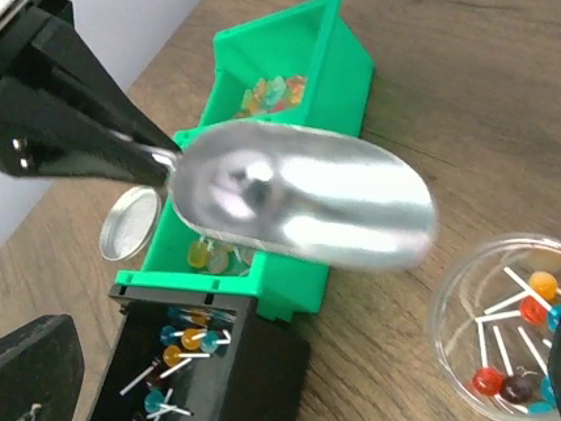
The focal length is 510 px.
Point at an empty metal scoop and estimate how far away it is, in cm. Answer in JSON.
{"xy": [304, 194], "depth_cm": 22.2}
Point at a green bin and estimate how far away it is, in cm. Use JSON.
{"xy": [285, 92], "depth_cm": 48.8}
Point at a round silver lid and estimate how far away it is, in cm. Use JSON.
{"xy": [133, 223], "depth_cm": 54.3}
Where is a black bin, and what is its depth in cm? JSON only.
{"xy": [189, 403], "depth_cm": 38.1}
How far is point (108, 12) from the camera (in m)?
0.734
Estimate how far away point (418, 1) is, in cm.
46.3
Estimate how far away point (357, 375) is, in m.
0.317
